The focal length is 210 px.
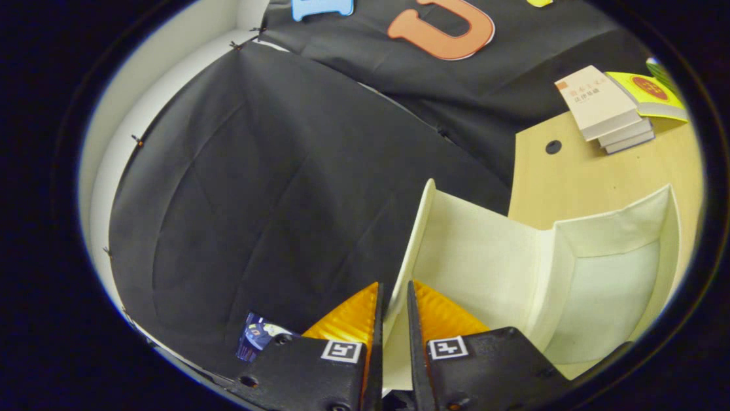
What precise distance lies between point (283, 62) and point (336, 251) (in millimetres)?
939

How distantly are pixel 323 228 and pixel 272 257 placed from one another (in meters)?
0.219

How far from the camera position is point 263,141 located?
2.240 ft

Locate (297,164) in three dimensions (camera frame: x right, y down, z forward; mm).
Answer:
(-235, -160, 709)

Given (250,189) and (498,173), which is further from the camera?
(498,173)

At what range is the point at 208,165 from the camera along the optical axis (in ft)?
2.035

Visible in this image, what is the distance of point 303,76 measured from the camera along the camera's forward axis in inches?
27.92

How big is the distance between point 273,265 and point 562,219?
0.851 meters

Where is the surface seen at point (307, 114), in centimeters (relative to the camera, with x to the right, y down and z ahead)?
(-22.2, -38.1, 71.4)

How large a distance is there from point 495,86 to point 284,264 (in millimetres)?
1009

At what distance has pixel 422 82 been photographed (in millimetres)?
664

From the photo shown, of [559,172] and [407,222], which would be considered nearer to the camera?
[559,172]

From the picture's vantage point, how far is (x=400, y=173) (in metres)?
0.771

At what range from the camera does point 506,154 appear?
738mm

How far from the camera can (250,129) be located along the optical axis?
669 mm

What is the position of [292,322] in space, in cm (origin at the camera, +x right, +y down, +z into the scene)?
(-29.2, 50.9, 67.2)

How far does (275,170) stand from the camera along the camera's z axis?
2.275 feet

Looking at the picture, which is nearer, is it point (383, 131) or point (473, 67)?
point (473, 67)

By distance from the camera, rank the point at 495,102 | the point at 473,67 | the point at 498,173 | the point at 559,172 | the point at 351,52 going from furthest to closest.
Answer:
the point at 498,173, the point at 351,52, the point at 495,102, the point at 473,67, the point at 559,172

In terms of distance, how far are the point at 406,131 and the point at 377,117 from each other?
0.425ft

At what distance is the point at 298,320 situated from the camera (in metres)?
0.680

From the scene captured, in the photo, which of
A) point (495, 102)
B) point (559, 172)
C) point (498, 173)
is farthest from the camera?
point (498, 173)

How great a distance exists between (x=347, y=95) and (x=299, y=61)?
0.320 meters
